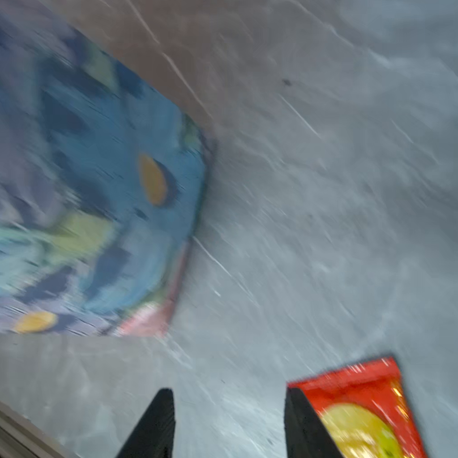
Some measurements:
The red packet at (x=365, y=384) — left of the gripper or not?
No
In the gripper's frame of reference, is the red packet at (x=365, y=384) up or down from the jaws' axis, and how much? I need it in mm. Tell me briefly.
Shift 103mm down.
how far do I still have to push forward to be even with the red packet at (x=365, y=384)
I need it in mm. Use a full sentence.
The gripper's remaining advance to be level with the red packet at (x=365, y=384) is 86mm.
